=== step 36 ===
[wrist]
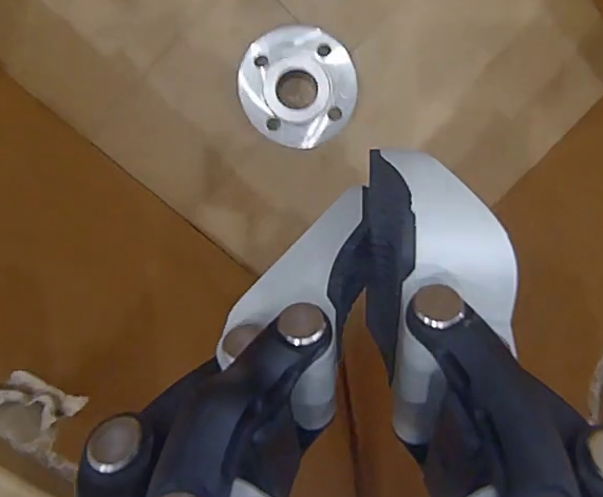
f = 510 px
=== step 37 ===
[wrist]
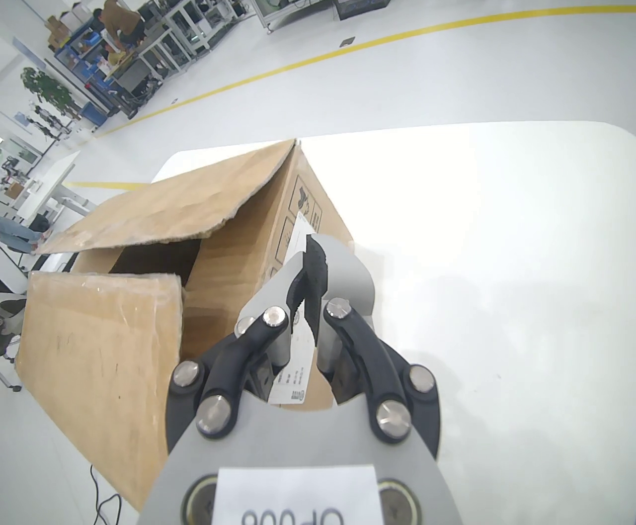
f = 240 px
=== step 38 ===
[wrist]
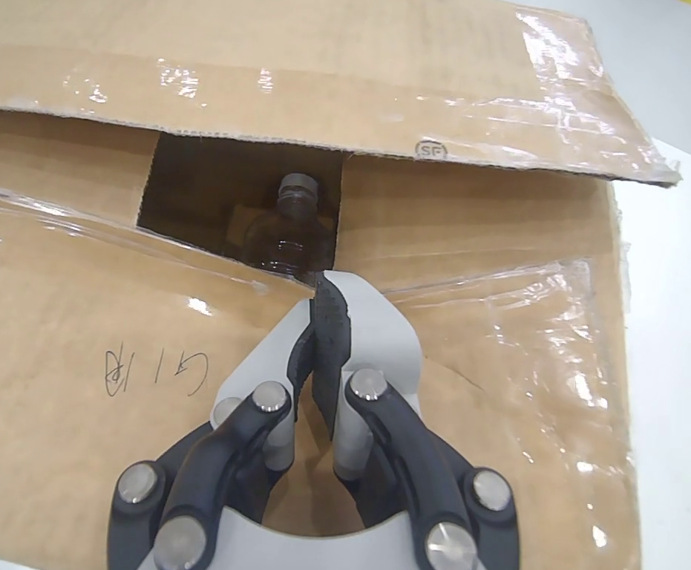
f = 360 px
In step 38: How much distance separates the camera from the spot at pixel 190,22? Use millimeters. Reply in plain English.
Measured from the camera, the spot at pixel 190,22 is 154 millimetres away.
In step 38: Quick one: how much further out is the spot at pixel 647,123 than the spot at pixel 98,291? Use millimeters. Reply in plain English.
From the viewpoint, the spot at pixel 647,123 is farther than the spot at pixel 98,291 by approximately 1026 millimetres.
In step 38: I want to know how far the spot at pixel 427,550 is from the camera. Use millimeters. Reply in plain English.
The depth of the spot at pixel 427,550 is 54 millimetres.
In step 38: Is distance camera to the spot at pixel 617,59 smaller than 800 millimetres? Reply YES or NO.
NO.
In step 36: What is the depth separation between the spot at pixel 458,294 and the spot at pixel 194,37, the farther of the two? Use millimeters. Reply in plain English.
Relative to the spot at pixel 458,294, the spot at pixel 194,37 is further back by 147 millimetres.
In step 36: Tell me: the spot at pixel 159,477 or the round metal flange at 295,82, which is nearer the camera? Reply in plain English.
Out of the spot at pixel 159,477 and the round metal flange at 295,82, closest to the camera is the spot at pixel 159,477.
